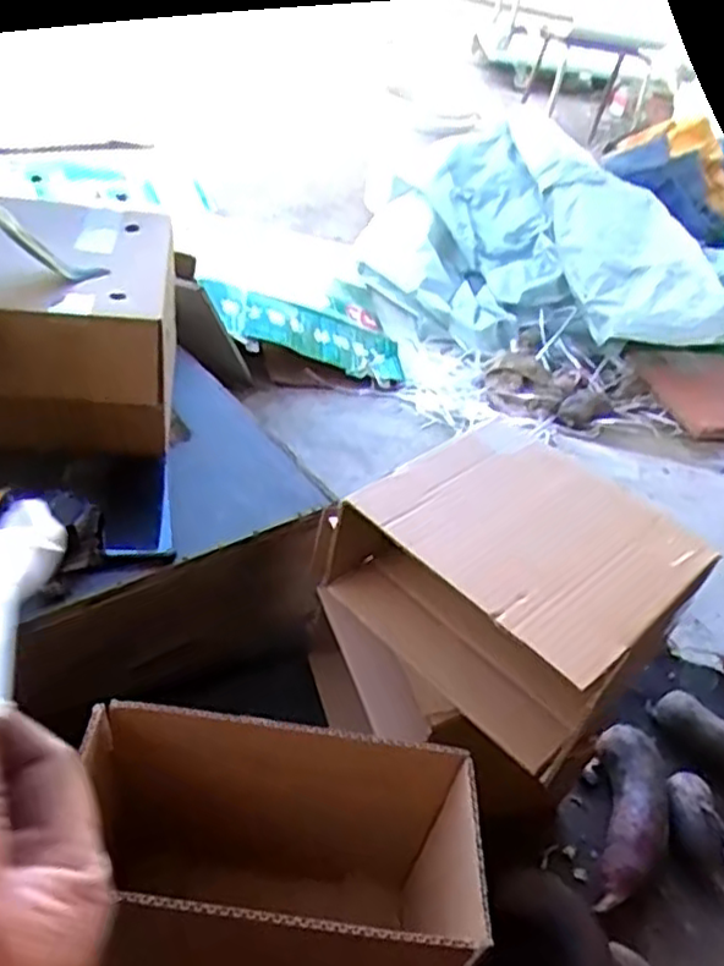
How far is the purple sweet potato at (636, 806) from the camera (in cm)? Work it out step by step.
Opposite edges: (625, 724), (623, 903)
Real size ≈ 20.3 cm
Apparent size = √((625 − 623)² + (903 − 724)²) = 179 px
Focal length ≈ 800 px
Depth = focal length × real size / apparent size = 800 × 20.3 / 179 = 90.7 cm
